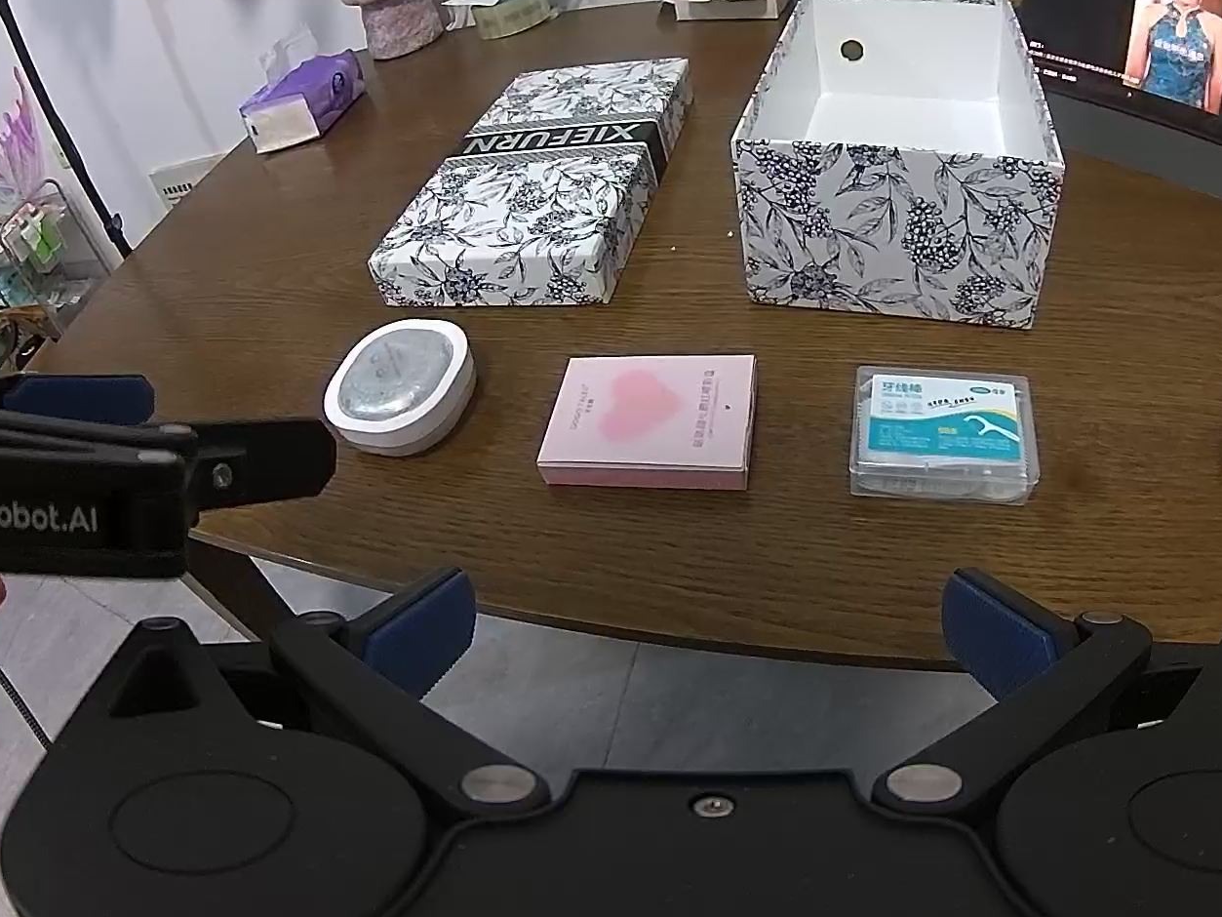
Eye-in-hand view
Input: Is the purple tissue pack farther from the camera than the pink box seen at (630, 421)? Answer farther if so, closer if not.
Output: farther
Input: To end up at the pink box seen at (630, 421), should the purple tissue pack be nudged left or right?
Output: right
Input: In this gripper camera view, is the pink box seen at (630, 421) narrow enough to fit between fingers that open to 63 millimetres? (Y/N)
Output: N
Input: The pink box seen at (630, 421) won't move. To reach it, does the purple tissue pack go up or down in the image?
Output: down
